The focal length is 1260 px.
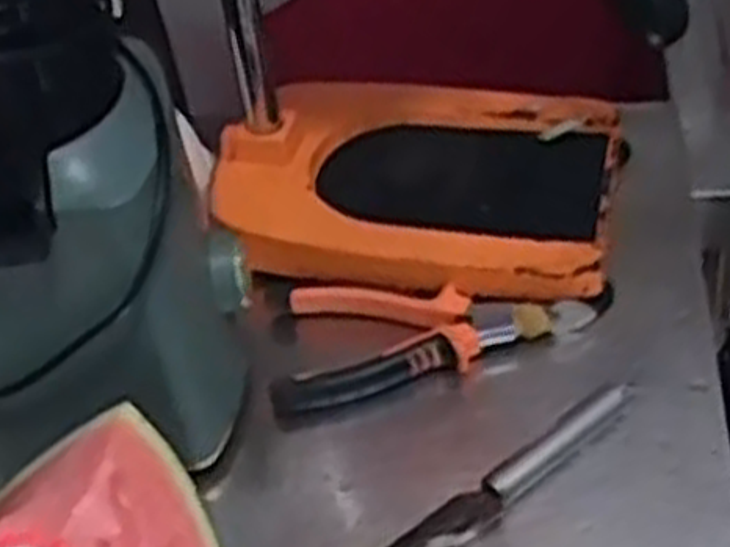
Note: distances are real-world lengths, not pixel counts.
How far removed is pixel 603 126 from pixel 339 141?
182 mm

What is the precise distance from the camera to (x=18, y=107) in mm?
564

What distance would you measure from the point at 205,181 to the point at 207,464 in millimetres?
234

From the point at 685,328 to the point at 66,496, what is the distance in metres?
0.383

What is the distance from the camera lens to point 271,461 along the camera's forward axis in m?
0.713

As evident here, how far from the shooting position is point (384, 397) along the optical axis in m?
0.715

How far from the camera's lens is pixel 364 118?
87.3 centimetres

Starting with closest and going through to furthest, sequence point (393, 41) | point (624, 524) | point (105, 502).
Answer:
point (105, 502) < point (624, 524) < point (393, 41)

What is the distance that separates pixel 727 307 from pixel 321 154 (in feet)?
1.212

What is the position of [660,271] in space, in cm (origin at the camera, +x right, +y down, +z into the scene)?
(18.0, -0.1, 76.5)

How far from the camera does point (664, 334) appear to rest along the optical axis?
73.1cm

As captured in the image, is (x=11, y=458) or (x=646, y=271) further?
(x=646, y=271)

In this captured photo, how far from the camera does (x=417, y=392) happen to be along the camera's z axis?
28.31 inches

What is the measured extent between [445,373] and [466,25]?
9.57 inches

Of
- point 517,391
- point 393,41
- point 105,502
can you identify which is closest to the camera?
point 105,502

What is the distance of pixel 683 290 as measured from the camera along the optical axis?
2.497 ft

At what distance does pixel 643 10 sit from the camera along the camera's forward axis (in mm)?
717

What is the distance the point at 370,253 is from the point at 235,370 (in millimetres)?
108

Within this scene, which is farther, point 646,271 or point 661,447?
point 646,271

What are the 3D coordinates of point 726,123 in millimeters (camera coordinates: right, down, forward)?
(265, -110, 921)

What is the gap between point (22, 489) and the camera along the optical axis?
1.791ft

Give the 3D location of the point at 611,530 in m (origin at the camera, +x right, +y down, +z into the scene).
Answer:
(0.123, 0.128, 0.618)

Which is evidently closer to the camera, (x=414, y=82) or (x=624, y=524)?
(x=624, y=524)
